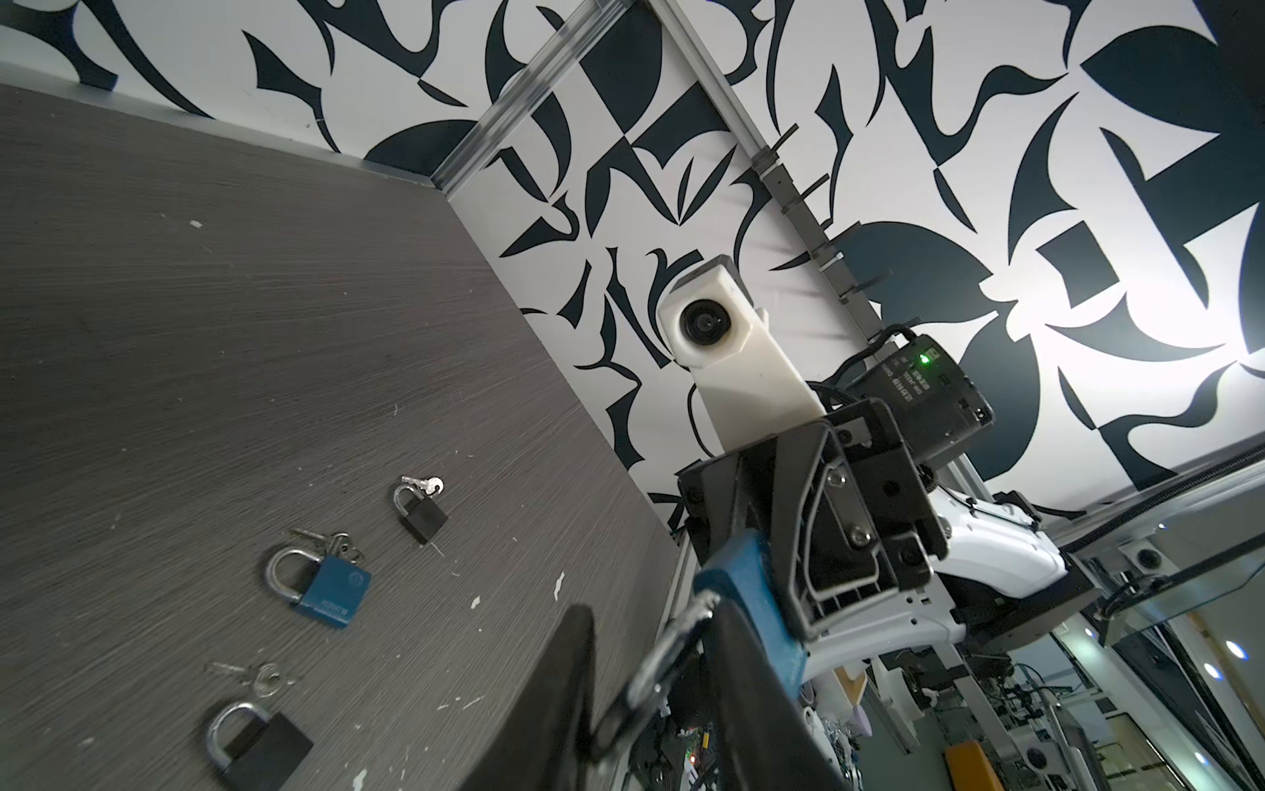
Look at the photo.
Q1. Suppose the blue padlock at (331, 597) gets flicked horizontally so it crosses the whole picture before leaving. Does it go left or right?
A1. right

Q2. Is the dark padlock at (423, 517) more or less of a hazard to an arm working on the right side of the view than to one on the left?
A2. less

